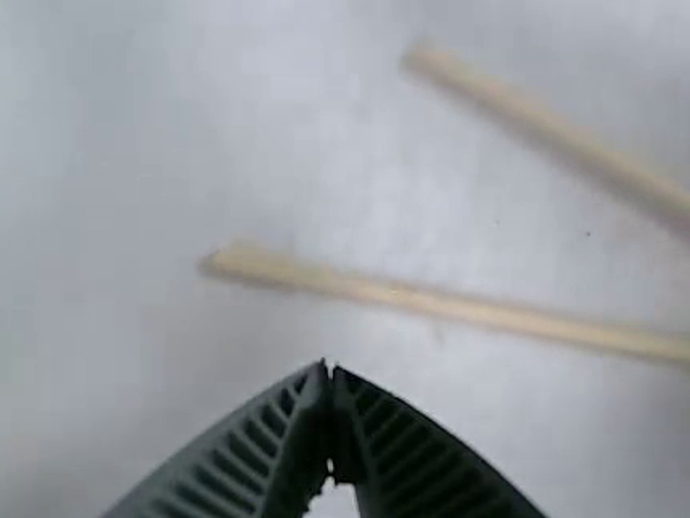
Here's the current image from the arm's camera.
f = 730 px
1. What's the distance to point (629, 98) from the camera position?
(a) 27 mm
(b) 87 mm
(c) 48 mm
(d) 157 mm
(d) 157 mm
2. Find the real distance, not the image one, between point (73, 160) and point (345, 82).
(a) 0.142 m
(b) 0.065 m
(b) 0.065 m
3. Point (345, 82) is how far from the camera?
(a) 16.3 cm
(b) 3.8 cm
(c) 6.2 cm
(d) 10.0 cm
(a) 16.3 cm
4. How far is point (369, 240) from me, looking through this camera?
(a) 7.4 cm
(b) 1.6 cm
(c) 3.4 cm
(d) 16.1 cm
(d) 16.1 cm
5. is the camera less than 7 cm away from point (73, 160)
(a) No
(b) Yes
(a) No
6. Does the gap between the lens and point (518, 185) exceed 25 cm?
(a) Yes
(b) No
(b) No
